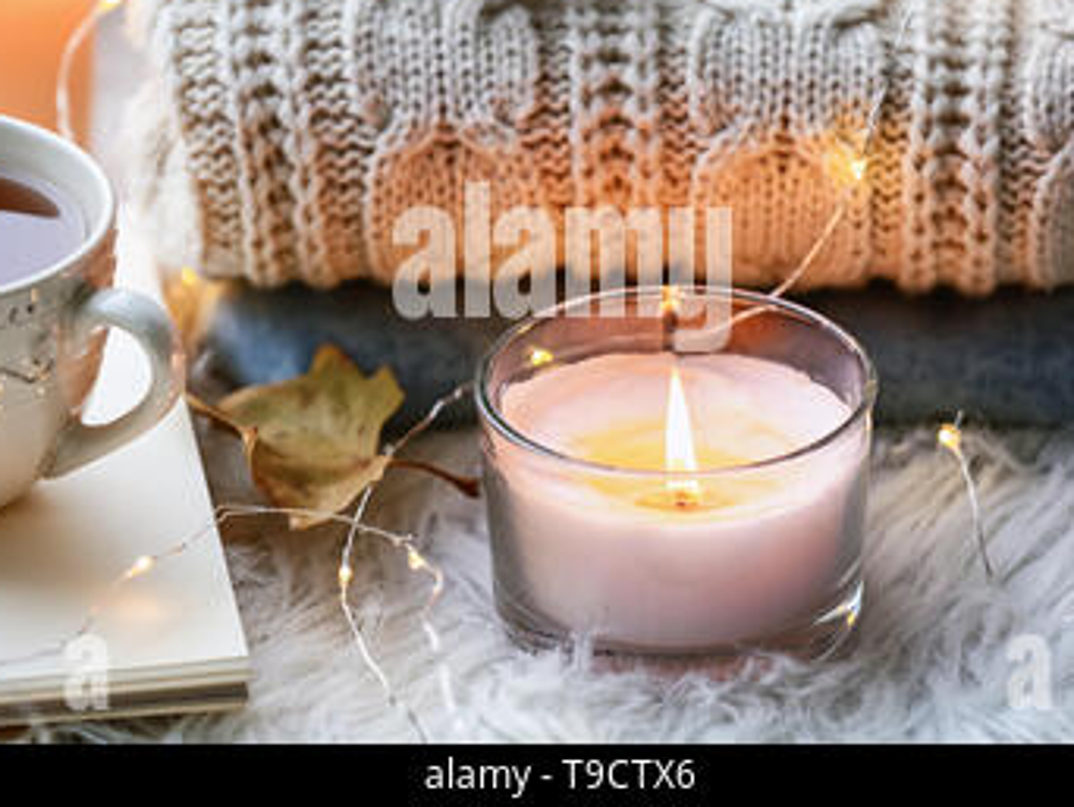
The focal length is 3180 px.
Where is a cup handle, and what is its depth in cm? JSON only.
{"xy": [155, 394], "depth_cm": 76.0}
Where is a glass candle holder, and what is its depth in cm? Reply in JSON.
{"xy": [676, 472], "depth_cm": 73.1}
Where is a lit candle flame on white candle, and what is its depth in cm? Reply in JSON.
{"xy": [679, 444], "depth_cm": 76.3}
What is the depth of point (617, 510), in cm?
73.9
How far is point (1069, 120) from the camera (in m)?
0.809
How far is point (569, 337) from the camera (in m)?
0.790
